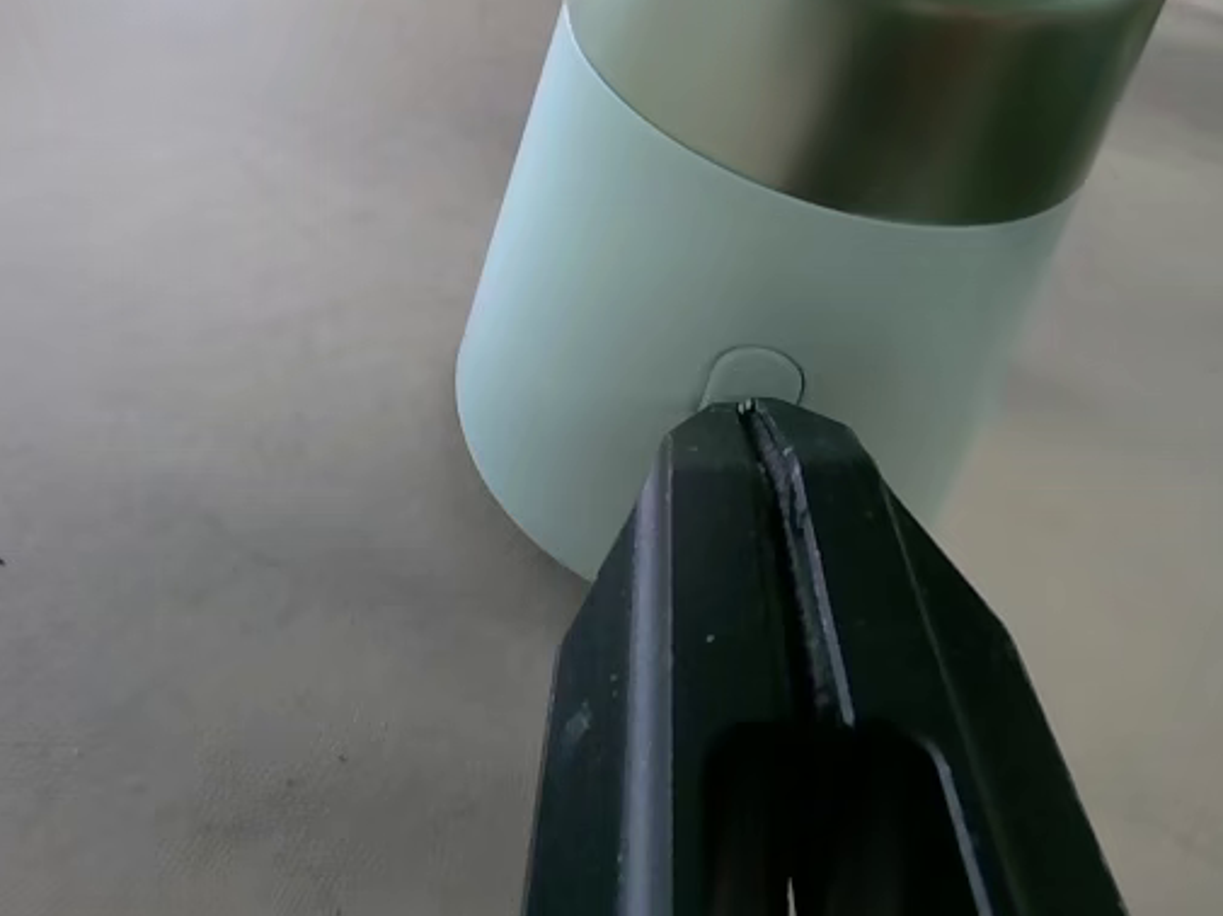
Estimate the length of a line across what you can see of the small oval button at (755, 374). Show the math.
True span ≈ 1.0 cm
Edge pixels: (708, 378), (802, 371)
Span in pixels = √((802 − 708)² + (378 − 371)²) = 94 px
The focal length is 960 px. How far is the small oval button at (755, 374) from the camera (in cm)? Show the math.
Depth = focal length × true span / span in pixels = 960 × 1.0 / 94 = 10.2 cm
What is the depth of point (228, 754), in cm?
10.7
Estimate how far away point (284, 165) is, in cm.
18.2
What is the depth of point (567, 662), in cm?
6.6
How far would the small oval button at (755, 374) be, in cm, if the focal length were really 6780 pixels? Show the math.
Depth = focal length × true span / span in pixels = 6780 × 1.0 / 94 = 72.1 cm
